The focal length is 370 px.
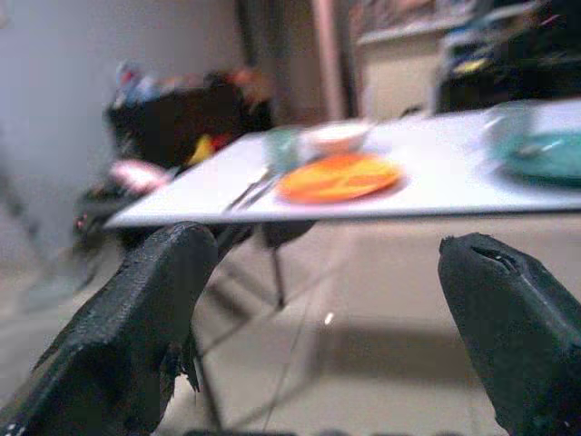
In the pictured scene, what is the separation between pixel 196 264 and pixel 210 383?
36.81 inches

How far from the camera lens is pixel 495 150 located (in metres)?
0.606

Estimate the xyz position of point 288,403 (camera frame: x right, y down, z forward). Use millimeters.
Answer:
(-14, 516, 1035)

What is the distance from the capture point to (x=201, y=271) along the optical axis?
0.303 feet

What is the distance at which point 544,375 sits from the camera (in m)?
0.062

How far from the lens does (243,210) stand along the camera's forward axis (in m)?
0.616

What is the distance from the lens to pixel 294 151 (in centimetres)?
78.4

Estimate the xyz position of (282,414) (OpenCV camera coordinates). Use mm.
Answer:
(-28, 532, 1007)

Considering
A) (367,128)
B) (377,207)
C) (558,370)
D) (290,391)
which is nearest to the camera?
(558,370)

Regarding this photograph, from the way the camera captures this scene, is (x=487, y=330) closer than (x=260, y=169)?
Yes

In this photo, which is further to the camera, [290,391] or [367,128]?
[290,391]

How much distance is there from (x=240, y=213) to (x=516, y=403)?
548 mm

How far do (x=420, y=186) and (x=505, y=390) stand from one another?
54.3cm

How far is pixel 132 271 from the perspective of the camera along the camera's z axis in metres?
0.072

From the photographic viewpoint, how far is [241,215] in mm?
593

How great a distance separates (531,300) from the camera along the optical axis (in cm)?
6.6
